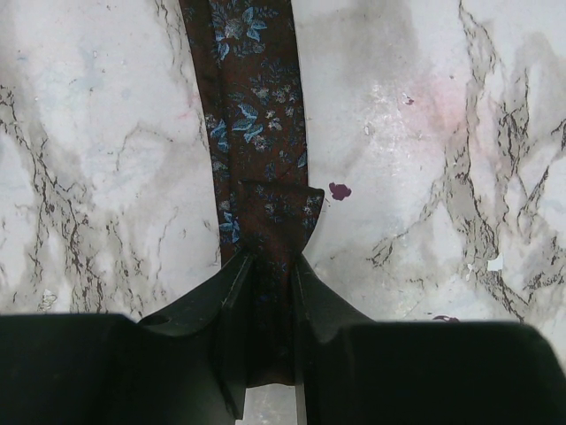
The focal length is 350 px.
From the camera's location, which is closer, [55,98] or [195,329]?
[195,329]

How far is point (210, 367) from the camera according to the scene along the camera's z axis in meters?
0.062

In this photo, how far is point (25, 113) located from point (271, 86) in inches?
4.43

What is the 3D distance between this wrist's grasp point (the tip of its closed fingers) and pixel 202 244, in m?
0.031

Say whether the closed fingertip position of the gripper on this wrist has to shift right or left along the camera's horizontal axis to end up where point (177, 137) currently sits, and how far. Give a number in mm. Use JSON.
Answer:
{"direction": "left", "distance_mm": 42}

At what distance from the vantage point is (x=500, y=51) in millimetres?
150

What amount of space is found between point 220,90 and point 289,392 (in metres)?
0.137

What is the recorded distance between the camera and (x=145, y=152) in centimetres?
15.4

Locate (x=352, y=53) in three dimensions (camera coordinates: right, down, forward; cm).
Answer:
(2.9, -7.2, 15.1)

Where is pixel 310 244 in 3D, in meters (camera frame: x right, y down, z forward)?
(0.011, 0.012, 0.154)

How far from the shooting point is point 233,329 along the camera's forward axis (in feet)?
0.279

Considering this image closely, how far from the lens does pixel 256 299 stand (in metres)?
0.140

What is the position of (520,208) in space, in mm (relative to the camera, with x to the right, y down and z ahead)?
(104, -4, 152)

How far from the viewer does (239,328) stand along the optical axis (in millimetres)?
95

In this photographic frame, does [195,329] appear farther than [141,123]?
No

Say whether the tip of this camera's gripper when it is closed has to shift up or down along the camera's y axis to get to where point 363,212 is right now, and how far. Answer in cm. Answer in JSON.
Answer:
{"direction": "up", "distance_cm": 2.1}

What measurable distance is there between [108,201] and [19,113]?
5.7 centimetres

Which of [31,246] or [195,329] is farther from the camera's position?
[31,246]

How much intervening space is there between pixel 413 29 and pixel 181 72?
10.4 centimetres

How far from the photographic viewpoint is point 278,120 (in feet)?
0.471

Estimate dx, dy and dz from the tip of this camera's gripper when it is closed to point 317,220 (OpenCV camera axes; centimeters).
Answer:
(2.1, -1.7, 0.4)

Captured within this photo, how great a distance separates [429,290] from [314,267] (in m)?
0.052

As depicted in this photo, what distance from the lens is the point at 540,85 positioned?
0.150m

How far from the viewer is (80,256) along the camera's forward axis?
156 mm

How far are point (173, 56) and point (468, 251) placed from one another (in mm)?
157
